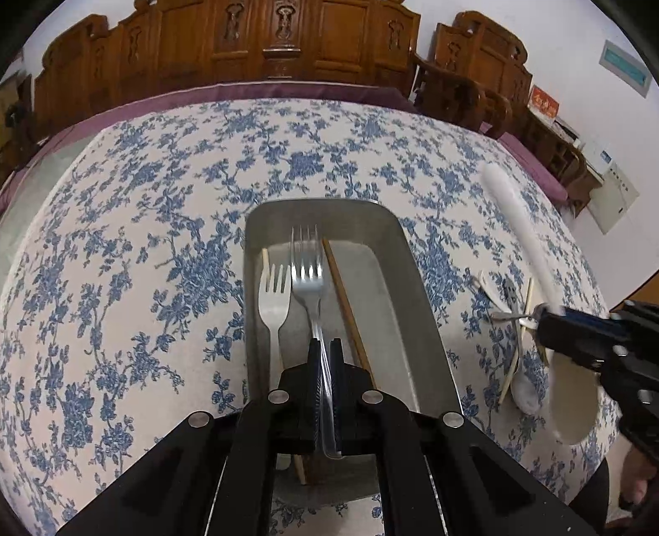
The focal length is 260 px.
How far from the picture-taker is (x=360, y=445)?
0.063 metres

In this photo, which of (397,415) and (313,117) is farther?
(313,117)

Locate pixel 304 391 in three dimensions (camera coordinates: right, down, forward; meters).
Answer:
(-0.009, 0.043, 0.083)

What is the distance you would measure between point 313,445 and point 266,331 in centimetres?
13.4

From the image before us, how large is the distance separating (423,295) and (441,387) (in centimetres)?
6.7

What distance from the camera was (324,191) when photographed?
29.6 cm

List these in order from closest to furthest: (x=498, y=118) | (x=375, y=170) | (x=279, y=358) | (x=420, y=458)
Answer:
(x=420, y=458) → (x=279, y=358) → (x=375, y=170) → (x=498, y=118)

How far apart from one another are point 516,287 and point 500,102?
733 mm

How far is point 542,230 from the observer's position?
36.0cm

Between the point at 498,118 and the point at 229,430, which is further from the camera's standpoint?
the point at 498,118

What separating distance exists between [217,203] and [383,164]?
23.6 cm

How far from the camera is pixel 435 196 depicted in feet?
1.088

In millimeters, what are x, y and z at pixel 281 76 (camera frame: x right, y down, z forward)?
(-203, -831, 874)

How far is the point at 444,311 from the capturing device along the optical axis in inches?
8.99

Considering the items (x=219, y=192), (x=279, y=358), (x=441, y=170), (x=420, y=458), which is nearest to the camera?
(x=420, y=458)

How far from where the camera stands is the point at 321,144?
14.16 inches

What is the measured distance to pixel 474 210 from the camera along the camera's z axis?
33.4 cm

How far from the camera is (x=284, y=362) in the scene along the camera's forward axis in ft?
0.591

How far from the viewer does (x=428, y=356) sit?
0.557 ft

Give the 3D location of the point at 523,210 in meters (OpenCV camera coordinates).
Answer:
(0.089, -0.028, 0.092)

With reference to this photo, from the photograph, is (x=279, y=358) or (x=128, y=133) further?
(x=128, y=133)

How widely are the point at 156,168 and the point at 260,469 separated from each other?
0.387 metres

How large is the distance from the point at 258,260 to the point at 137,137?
1.318ft
